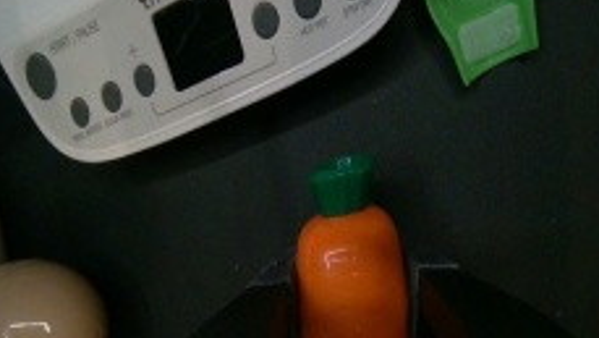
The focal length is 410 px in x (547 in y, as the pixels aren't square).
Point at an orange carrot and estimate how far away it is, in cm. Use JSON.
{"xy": [354, 302], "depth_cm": 11.1}
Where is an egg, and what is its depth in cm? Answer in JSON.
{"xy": [48, 320], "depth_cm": 13.9}
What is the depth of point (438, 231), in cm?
13.9
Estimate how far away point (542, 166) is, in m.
0.128
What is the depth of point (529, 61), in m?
0.126
